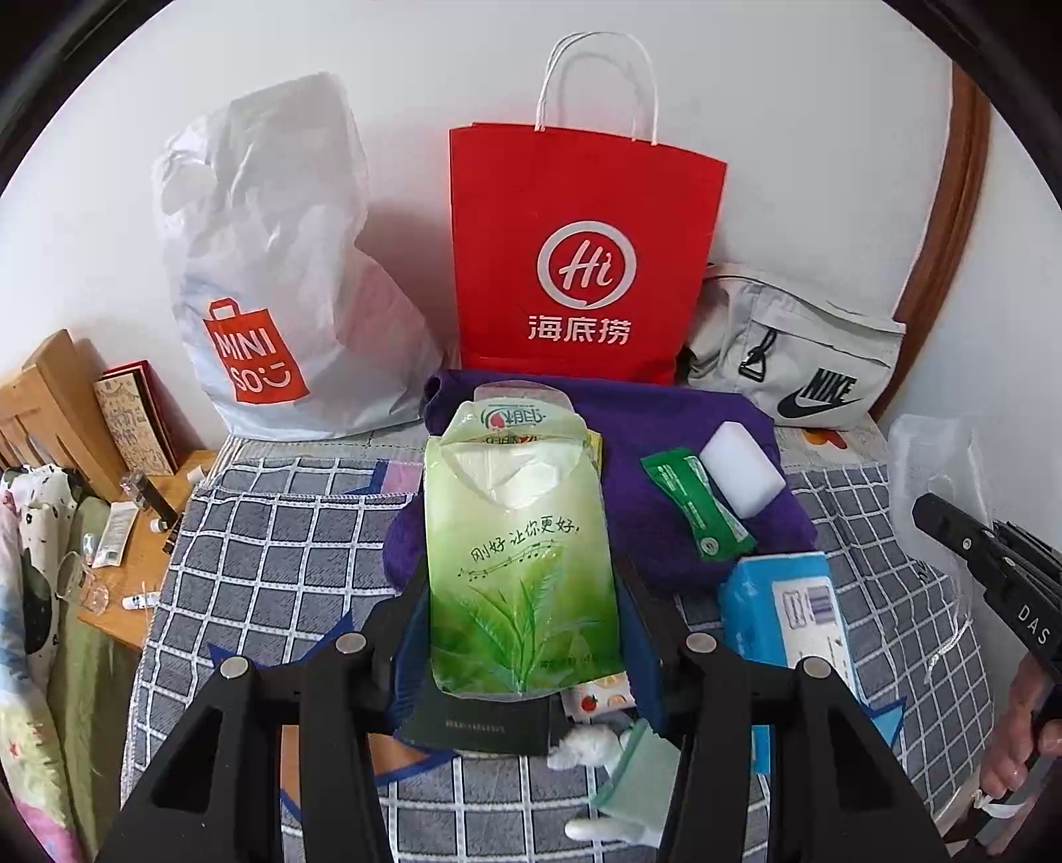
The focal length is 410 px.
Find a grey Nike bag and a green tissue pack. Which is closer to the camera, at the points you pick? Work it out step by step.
Grey Nike bag: pixel (809, 360), depth ≈ 36.9 cm
Green tissue pack: pixel (514, 514), depth ≈ 10.9 cm
Compare the depths: 10.9 < 36.9
Answer: green tissue pack
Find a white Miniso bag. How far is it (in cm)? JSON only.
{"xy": [304, 342], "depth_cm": 26.2}
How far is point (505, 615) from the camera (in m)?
0.097
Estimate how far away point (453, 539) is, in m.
0.106
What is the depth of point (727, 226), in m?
0.390
